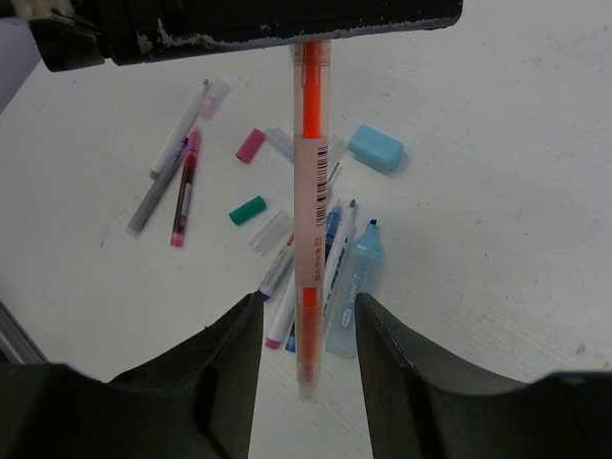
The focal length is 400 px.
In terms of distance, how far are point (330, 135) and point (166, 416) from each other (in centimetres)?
31.0

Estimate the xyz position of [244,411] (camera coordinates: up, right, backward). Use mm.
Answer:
(-49, -16, -105)

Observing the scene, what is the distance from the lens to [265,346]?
295 mm

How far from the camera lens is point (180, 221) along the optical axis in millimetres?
355

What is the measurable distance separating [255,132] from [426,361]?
0.988 feet

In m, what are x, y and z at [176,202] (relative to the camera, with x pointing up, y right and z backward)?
(0.025, -0.119, -0.369)

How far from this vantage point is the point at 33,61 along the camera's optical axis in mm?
522

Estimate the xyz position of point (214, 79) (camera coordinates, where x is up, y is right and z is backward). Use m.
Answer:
(0.148, -0.090, -0.396)

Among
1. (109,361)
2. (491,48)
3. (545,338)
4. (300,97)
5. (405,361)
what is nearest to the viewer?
(405,361)

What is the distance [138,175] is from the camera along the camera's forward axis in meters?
0.394

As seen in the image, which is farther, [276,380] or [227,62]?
[227,62]

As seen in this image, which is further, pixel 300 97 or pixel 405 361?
pixel 300 97

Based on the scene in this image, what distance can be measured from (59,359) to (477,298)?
36.5 centimetres

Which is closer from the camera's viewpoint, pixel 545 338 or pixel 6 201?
pixel 545 338

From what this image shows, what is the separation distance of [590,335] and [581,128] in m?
0.143

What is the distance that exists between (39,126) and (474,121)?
1.536 feet

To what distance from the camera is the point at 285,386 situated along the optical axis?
291 millimetres

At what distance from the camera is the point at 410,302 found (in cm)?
28.0

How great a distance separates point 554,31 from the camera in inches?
11.91

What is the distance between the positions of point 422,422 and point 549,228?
251mm

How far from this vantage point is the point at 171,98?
408 mm

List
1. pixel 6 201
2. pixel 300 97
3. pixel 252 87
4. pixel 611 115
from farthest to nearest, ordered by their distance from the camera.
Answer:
pixel 6 201, pixel 252 87, pixel 611 115, pixel 300 97

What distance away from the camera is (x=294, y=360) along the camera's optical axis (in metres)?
0.294
